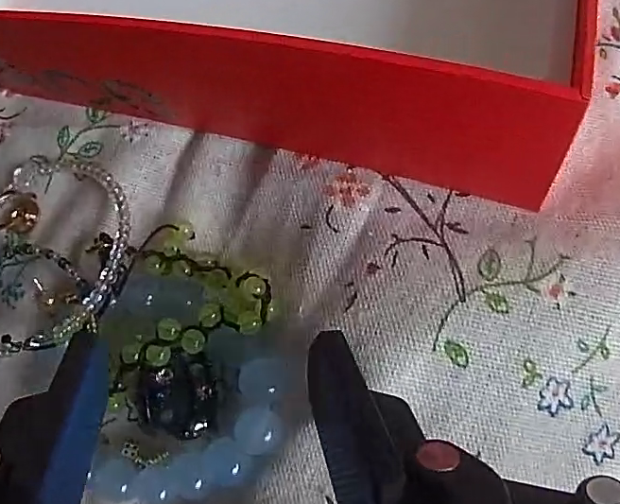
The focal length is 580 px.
Tell me the distance between the camera and the point at 293,286. (in m)
=> Its depth is about 0.144m.
quick check: the point at 198,172 or the point at 594,144 closer to cam?
=> Pretty sure it's the point at 594,144.
Can you tell if the point at 299,390 is more than 0.06m away from the camera?
=> yep
